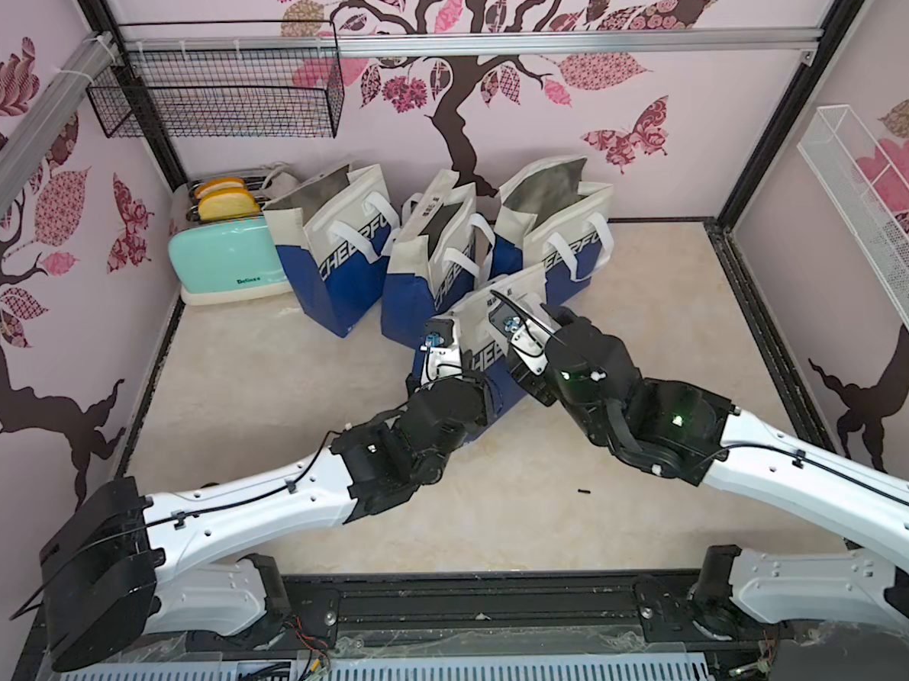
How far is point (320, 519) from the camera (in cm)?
52.1
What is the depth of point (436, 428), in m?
0.547
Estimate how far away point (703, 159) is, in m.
1.162
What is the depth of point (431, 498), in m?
0.865
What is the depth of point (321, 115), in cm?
85.6
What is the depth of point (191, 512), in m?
0.451
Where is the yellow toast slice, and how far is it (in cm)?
(221, 204), 99.7 cm
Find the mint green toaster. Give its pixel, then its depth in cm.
(211, 260), 99.7 cm
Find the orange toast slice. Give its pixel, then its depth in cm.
(211, 184), 102.6 cm
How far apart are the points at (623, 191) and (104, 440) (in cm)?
109.6
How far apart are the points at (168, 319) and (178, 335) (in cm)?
9.5
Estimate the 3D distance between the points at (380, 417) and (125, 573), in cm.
26.7
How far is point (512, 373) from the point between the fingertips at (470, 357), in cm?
13.2
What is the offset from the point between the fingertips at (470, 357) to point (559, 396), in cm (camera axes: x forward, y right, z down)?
-17.9, 8.4, 1.5
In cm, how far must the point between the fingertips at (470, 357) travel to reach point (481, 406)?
19.9
